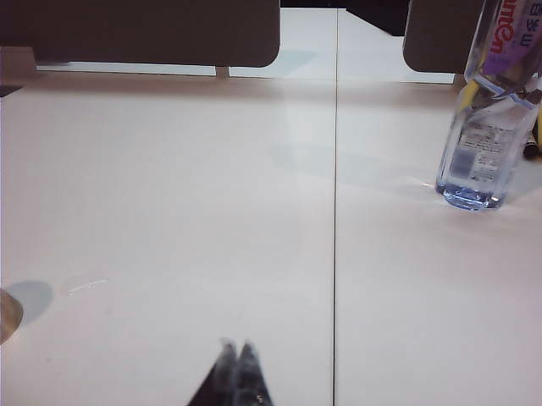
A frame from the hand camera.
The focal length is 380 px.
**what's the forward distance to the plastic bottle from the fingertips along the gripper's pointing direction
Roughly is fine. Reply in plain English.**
I'd say 10 inches.

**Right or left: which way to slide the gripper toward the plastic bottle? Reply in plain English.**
Hmm, right.

